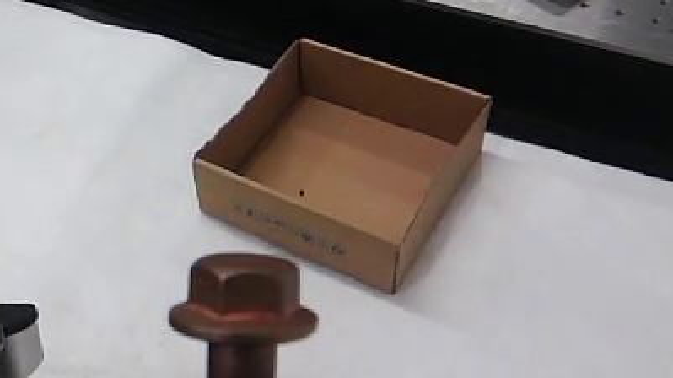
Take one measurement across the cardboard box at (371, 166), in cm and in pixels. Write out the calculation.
Physical size: about 15.5 cm
Endpoints: (239, 111), (450, 199)
Apparent size = sqrt((450 - 239)^2 + (199 - 111)^2) = 229 px
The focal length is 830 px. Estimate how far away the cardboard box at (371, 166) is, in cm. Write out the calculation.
Distance from the camera = focal length * physical size / apparent size = 830 * 15.5 / 229 = 56.2 cm
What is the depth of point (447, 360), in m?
0.491
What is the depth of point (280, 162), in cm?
60.0
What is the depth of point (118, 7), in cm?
76.9
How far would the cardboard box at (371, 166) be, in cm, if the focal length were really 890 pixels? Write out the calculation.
Distance from the camera = focal length * physical size / apparent size = 890 * 15.5 / 229 = 60.2 cm
